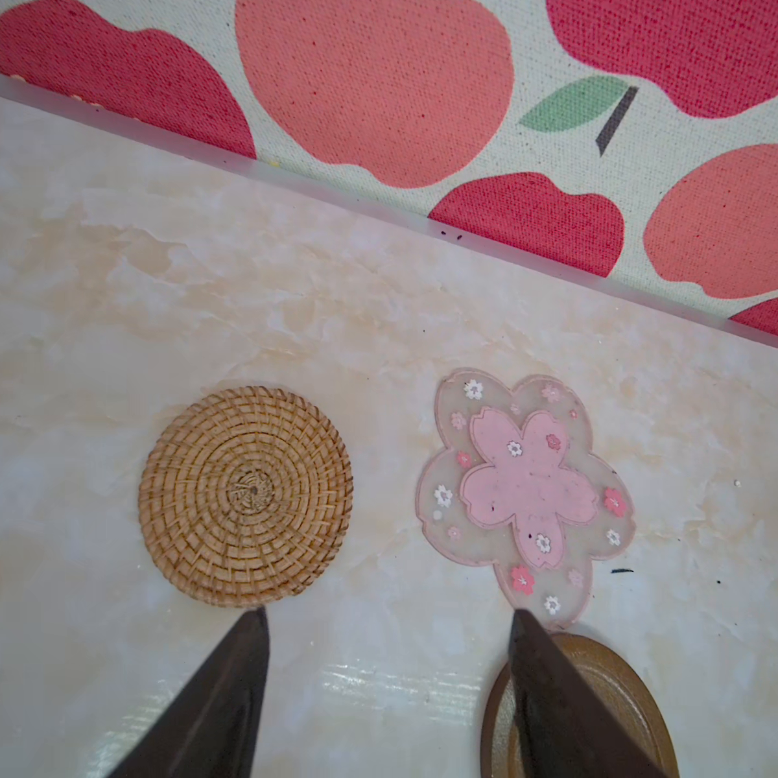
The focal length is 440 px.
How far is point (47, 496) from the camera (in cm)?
20.6
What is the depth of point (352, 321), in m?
0.30
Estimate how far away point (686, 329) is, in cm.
39.6
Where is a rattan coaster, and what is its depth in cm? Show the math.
Location: (247, 479)
Opposite edges: (219, 392), (271, 600)
Span in the image = √((271 - 219)² + (600 - 392)²) = 214 px
True span ≈ 10.6 cm
Distance = focal length × true span / span in the image = 440 × 10.6 / 214 = 21.8 cm
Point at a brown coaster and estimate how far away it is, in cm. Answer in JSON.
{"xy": [611, 676], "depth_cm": 24.0}
